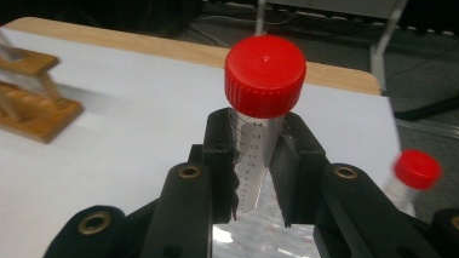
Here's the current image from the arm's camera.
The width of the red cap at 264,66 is 17 mm.
